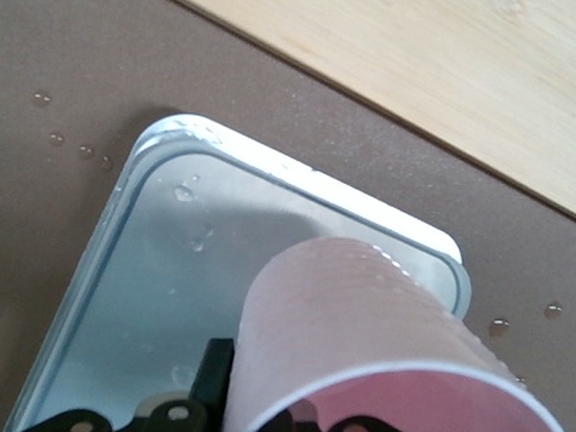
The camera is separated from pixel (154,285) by 19.1 cm.
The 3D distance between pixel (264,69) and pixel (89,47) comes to 6.7 cm.
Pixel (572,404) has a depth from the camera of 30.9 cm.
